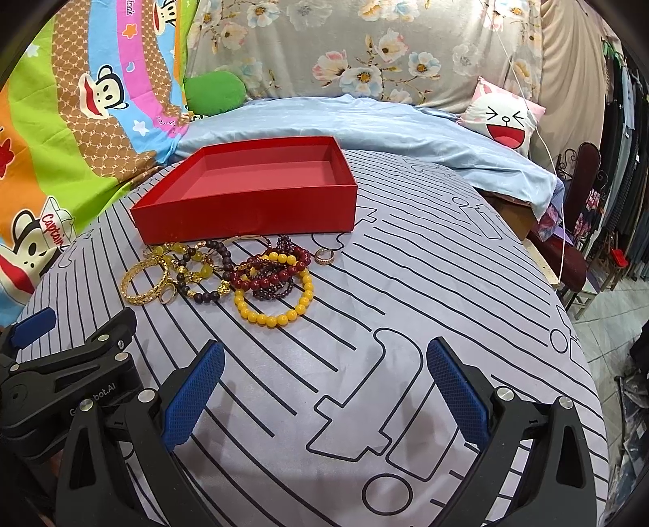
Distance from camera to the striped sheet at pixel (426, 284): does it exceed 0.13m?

yes

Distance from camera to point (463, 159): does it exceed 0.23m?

yes

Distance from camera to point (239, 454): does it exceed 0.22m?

no

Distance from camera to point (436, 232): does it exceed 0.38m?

no

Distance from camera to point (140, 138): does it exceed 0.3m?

yes

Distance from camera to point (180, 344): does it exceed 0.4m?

no

